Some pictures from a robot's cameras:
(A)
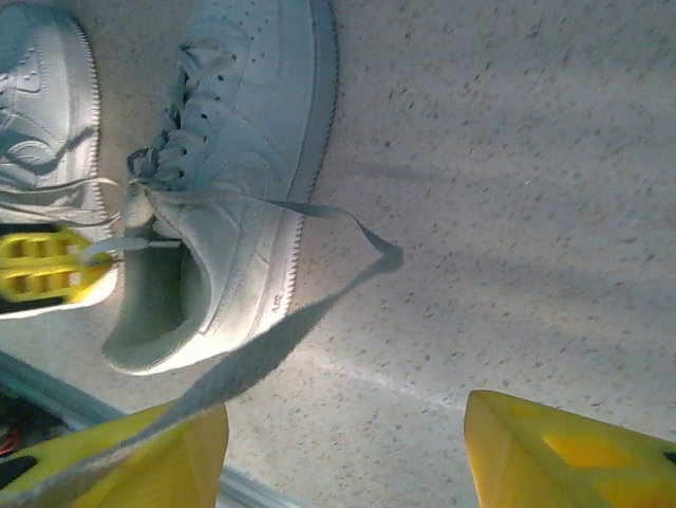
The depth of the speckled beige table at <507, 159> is 0.244 meters.
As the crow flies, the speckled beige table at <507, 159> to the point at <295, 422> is 0.249 meters.
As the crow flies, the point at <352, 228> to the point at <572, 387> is 0.169 meters.
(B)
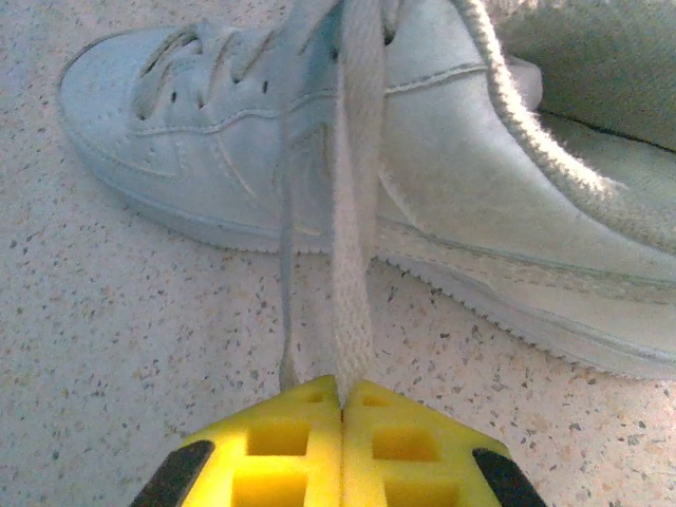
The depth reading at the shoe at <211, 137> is 0.136 meters.
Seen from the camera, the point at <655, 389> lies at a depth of 0.141 meters.
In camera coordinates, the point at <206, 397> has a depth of 0.167 meters.
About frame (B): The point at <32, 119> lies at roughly 0.242 meters from the camera.
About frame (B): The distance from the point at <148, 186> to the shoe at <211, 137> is 0.048 meters.
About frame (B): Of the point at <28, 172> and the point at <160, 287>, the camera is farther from the point at <28, 172>.
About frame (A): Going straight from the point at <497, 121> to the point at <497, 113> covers 0.004 meters.
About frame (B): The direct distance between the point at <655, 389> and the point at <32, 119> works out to 0.334 meters.
